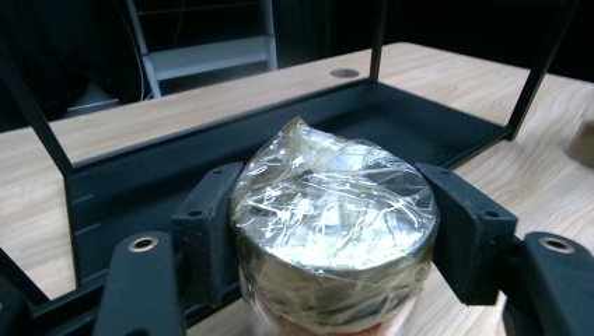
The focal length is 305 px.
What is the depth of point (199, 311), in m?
0.180
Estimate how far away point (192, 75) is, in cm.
149.9
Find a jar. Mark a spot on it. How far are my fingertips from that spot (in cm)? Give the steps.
Where the fingertips would meet: at (323, 188), depth ~ 11.4 cm
Jar: at (335, 231), depth ~ 7.1 cm
Ahead = object depth - fingertip depth = 7.1 - 11.4 = -4.3 cm
Right of the fingertips ~ -0.1 cm
Down from the fingertips ~ 0.7 cm
Distance = sqrt(ahead**2 + right**2 + down**2) = sqrt((-4.3)**2 + (-0.1)**2 + 0.7**2) = 4.4 cm
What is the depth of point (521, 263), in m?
0.064
